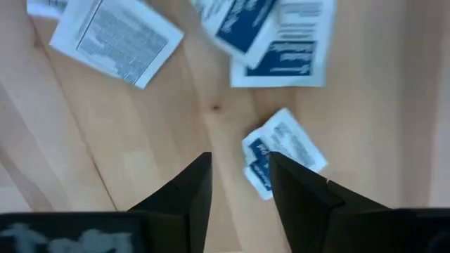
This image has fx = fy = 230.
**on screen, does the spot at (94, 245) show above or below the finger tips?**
In the shot, the spot at (94, 245) is below the finger tips.

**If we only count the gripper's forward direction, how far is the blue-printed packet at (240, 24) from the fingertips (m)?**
Approx. 0.038 m.

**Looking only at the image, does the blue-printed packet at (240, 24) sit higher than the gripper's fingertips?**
Yes.

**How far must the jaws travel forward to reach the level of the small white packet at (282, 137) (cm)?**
3.7 cm along the approach axis.

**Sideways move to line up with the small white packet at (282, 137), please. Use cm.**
2.6 cm to the right, roughly.

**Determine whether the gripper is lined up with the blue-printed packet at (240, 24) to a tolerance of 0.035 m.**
No.

